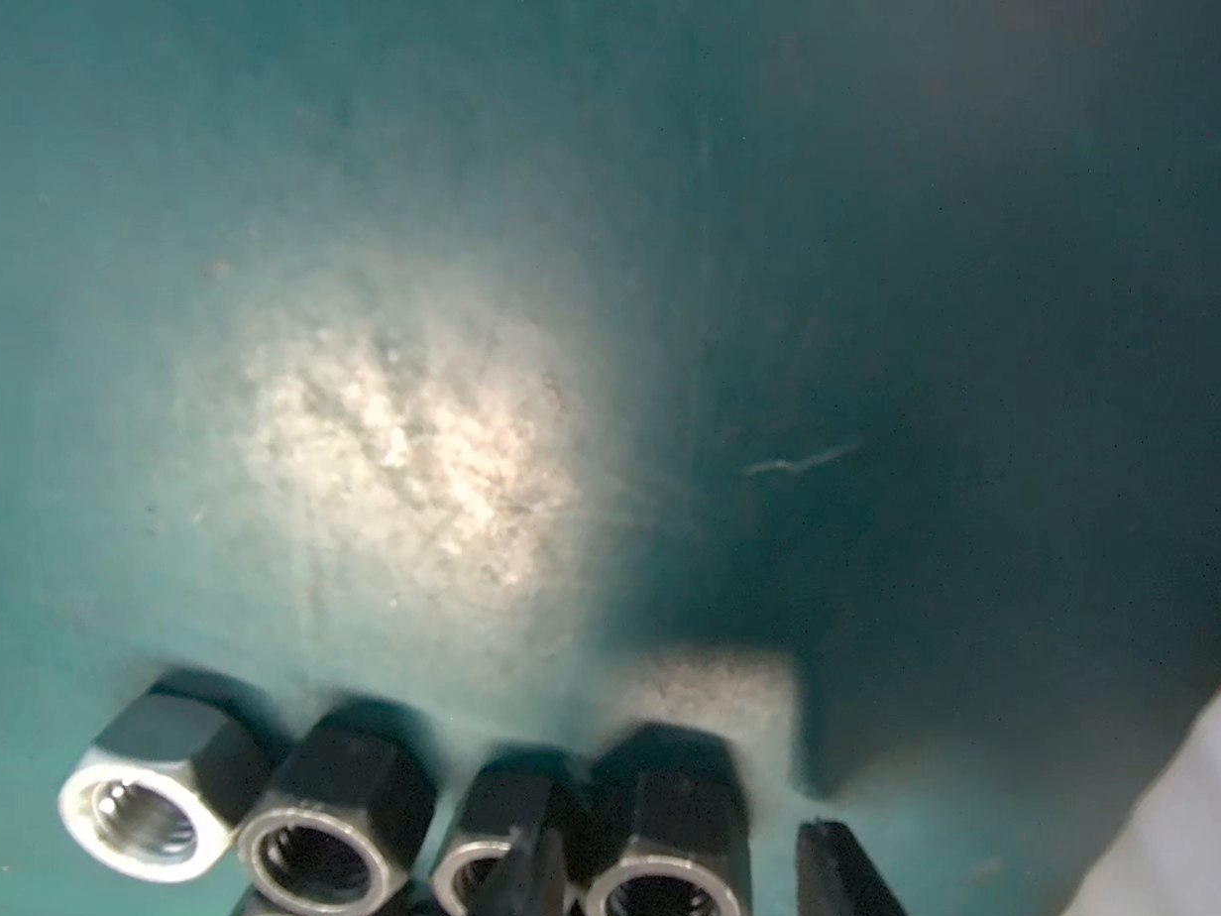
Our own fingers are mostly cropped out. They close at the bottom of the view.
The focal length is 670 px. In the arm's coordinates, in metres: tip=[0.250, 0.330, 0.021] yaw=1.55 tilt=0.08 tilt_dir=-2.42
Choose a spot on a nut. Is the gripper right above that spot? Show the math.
Nut: at (663, 899)
Spot straight below the gripper: (667, 878)
Gap right in the image ≈ 0.000 m
Gap up in the image ≈ -0.004 m
Image right, in the arm's axes = (cos(yaw), sin(yaw)) = (cos(1.55), sin(1.55)) = (0.021, 1.000)
Image up, in the arm's axes = (-sin(yaw), cos(yaw)) = (-1.000, 0.021)
Move = gap right * image right + gap up * image up = 0.000 * (0.021, 1.000) + (-0.004) * (-1.000, 0.021) = (0.004, 0.000) m
Goal = tip + move = (0.250, 0.330) + (0.004, 0.000) = (0.254, 0.330) m
Distance to move = sqrt(0.004^2 + 0.000^2) = 0.004 m
Lined up (within 0.02 m)? 0.004 < 0.02, so yes
